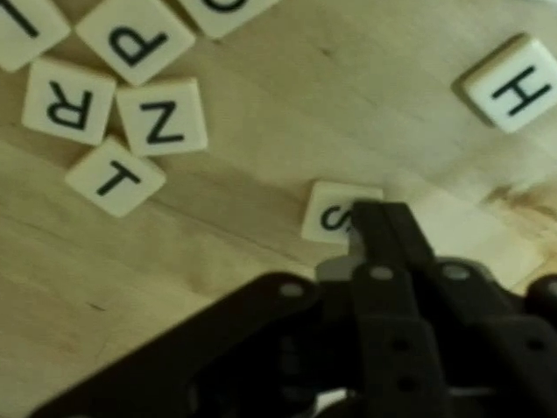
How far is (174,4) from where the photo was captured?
0.437 feet

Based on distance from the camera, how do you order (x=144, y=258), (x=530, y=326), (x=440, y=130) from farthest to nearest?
(x=144, y=258) > (x=440, y=130) > (x=530, y=326)

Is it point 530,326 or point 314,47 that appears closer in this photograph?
point 530,326

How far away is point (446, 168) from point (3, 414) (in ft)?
0.582

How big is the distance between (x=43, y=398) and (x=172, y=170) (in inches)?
4.44

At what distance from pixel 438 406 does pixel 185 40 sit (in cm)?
8.9

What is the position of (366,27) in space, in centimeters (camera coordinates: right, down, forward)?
(1.9, -4.0, 14.0)

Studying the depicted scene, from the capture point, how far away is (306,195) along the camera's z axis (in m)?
0.171

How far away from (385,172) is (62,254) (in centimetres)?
9.3

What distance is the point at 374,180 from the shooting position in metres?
0.168

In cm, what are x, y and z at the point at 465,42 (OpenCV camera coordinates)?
(4.2, -3.7, 14.3)

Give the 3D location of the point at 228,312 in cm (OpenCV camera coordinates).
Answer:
(-0.9, 1.8, 11.4)

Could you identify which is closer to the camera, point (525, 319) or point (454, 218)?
point (525, 319)

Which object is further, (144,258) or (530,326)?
(144,258)

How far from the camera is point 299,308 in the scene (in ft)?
0.383

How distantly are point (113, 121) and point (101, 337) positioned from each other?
8.4 cm

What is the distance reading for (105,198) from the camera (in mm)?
162

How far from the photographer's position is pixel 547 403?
8.6 centimetres

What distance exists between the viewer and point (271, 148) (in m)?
0.160

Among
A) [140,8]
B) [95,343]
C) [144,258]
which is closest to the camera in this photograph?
[140,8]

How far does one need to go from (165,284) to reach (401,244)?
7.8cm

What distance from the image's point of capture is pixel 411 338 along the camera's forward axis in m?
0.100

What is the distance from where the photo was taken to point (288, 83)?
148mm
